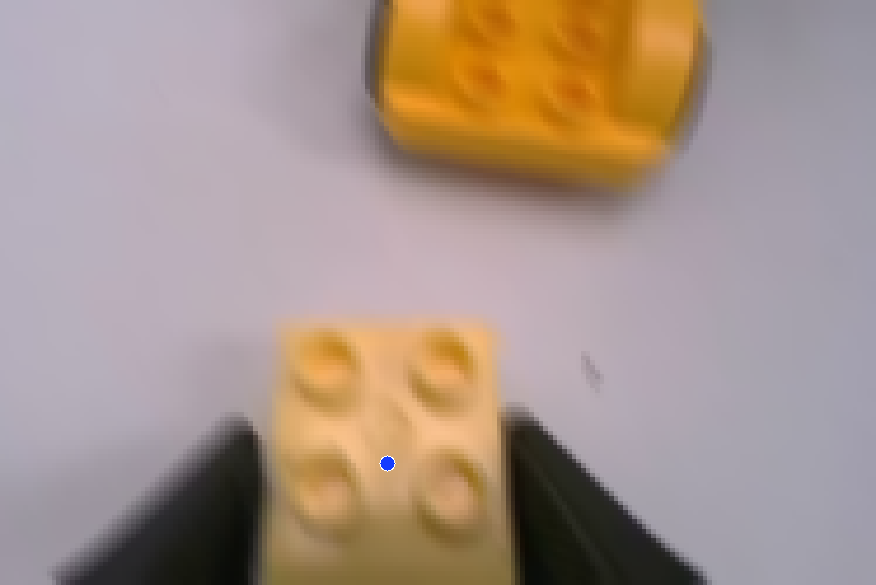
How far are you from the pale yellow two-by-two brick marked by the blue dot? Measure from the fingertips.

0.012 m

